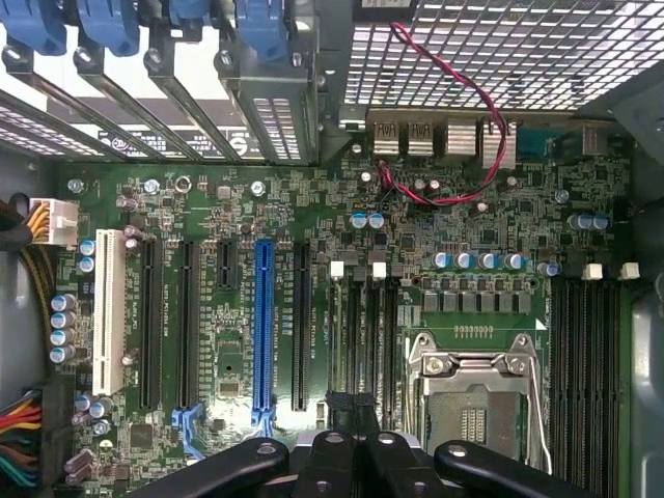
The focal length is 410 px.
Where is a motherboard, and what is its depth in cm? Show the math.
Location: (243, 293)
Opposite edges: (71, 314), (627, 312)
Apparent size = sqrt((627 - 71)^2 + (314 - 312)^2) = 556 px
Real size: about 31.5 cm
Depth = focal length * real size / apparent size = 410 * 31.5 / 556 = 23.2 cm
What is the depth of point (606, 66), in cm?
15.0
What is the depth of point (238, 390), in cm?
22.7
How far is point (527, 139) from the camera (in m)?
0.222
